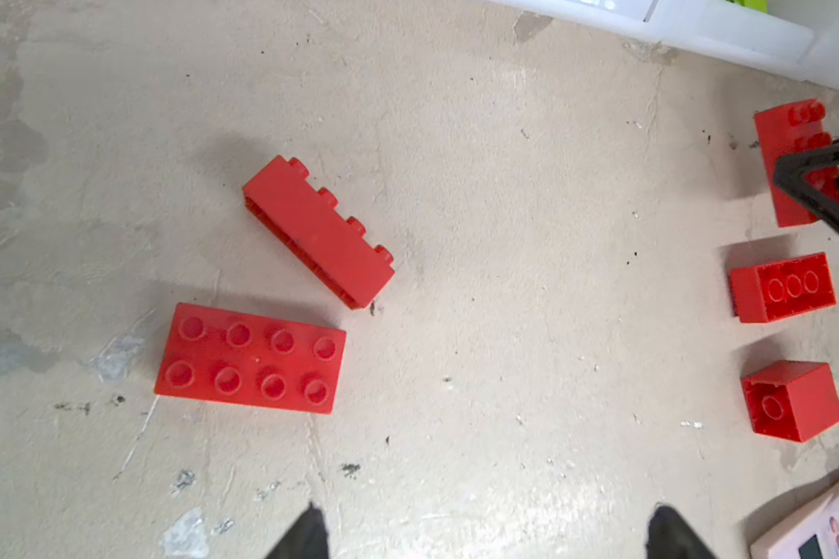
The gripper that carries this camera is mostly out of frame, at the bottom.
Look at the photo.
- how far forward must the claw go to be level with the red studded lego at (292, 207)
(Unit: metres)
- Still 0.125 m.
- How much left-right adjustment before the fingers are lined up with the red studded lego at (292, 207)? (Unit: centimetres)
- Best guess: 7.4 cm left.
